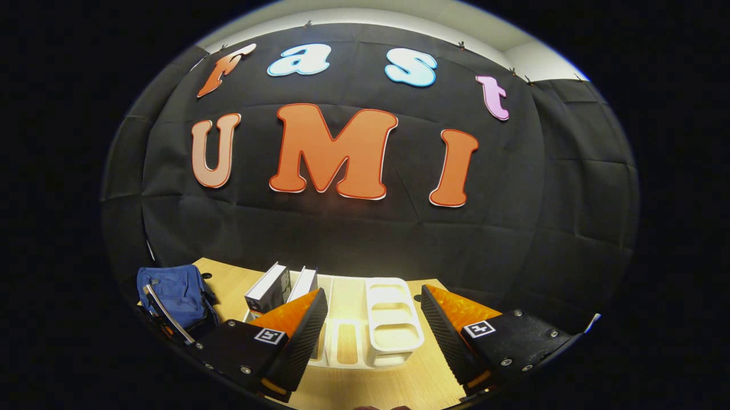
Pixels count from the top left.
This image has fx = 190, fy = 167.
Prompt: Checking: how far is point column 350, row 346 from my camera right now? [cm] Roughly is fine. Answer in a sentence.
Response: That's 33 cm.

Prompt: What's the camera's distance to point column 489, row 246? [cm] Roughly is fine. Tell me briefly.
Response: About 64 cm from the camera.

Prompt: How far from the camera would you say point column 486, row 246 is? [cm] Roughly is fine. Answer in a sentence.
Response: That's 64 cm.

Prompt: is point column 355, row 310 more distant from the lens than point column 305, row 225
Response: No

